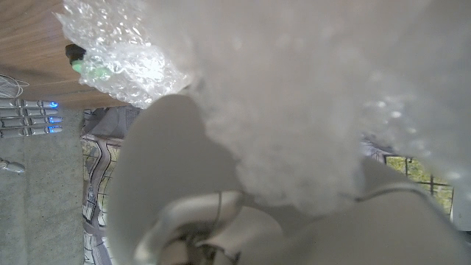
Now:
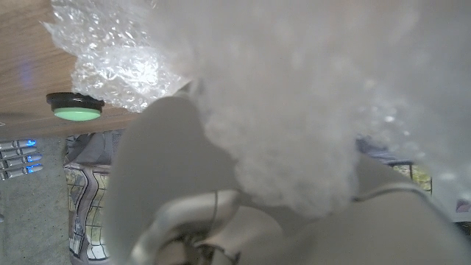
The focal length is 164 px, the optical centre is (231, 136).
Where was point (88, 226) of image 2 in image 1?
[100, 194]
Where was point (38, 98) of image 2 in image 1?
[59, 50]
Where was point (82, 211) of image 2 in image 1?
[95, 180]
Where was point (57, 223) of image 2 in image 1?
[72, 190]
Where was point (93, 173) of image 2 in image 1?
[107, 145]
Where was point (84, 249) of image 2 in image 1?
[95, 216]
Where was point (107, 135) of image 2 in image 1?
[121, 110]
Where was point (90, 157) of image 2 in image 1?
[104, 130]
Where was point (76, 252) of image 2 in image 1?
[89, 218]
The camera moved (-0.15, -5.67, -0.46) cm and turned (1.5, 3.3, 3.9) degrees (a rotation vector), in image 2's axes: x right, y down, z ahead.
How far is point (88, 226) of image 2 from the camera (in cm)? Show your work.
Same point in image 1: (100, 194)
Lens distortion: small, but non-square pixels can throw off triangulation
Estimated depth ~ 75.8 cm
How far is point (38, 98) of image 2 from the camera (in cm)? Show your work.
Same point in image 1: (59, 50)
Lens distortion: small, but non-square pixels can throw off triangulation
Estimated depth ~ 31.5 cm
